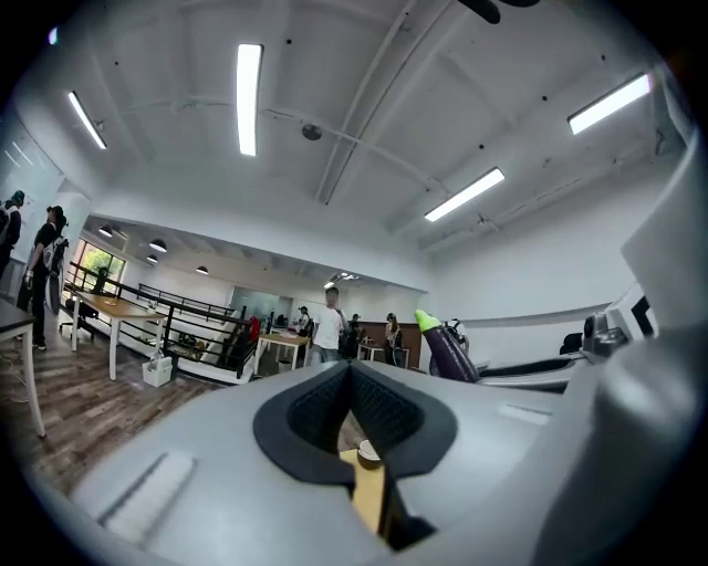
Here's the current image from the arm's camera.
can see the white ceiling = true
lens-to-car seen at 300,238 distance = not visible
